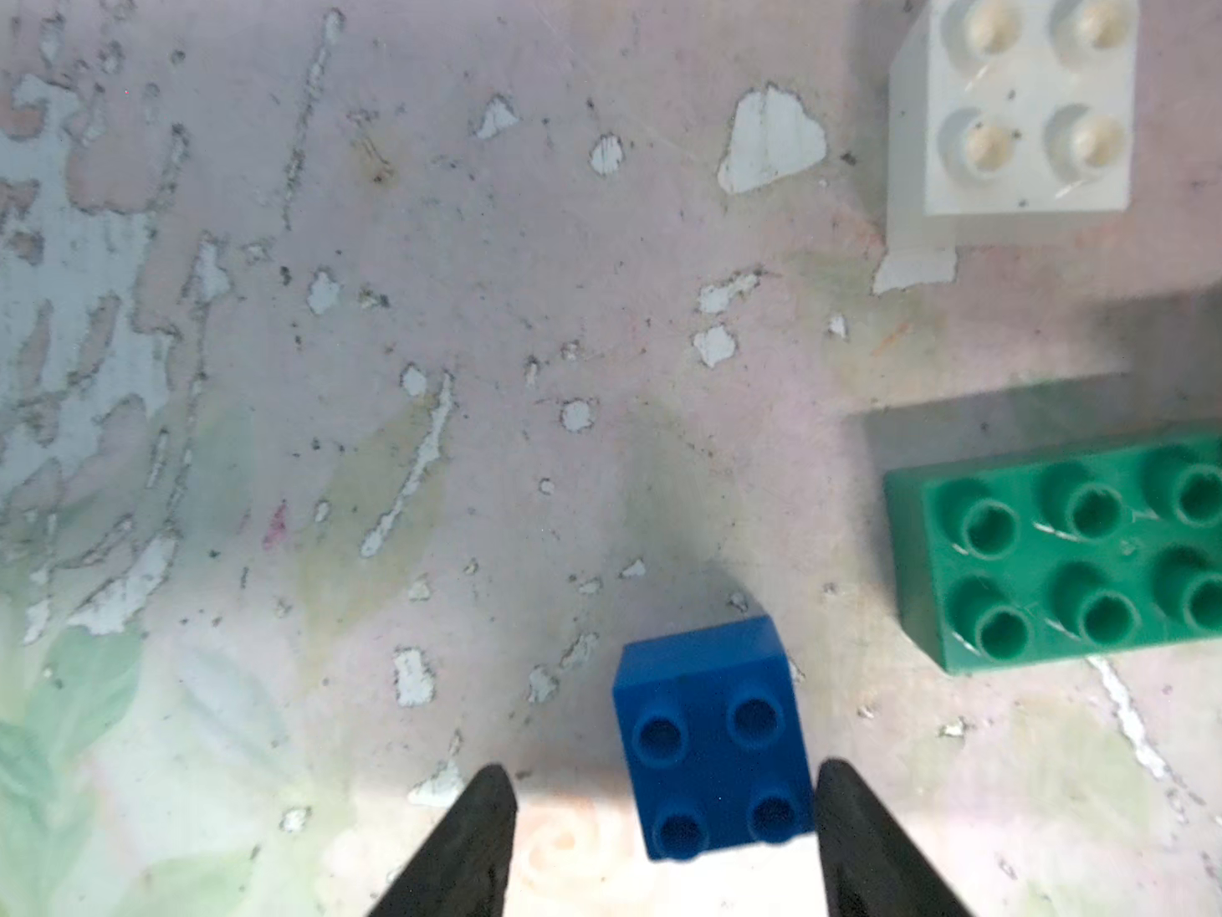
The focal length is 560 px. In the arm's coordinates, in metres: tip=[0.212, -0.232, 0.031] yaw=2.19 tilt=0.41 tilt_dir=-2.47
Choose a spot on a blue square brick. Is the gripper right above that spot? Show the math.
Blue square brick: at (708, 740)
Going straight down, the gripper lands at: (664, 771)
Error right in the image ≈ 0.008 m
Error up in the image ≈ 0.006 m
Image right, in the arm's axes = (cos(yaw), sin(yaw)) = (cos(2.19), sin(2.19)) = (-0.580, 0.814)
Image up, in the arm's axes = (-sin(yaw), cos(yaw)) = (-0.814, -0.580)
Move = error right * image right + error up * image up = 0.008 * (-0.580, 0.814) + 0.006 * (-0.814, -0.580) = (-0.010, 0.003) m
New position = tip + move = (0.212, -0.232) + (-0.010, 0.003) = (0.202, -0.229) m
Distance to move = sqrt((-0.010)^2 + 0.003^2) = 0.010 m
Lined up (within 0.02 m)? 0.010 < 0.02, so yes
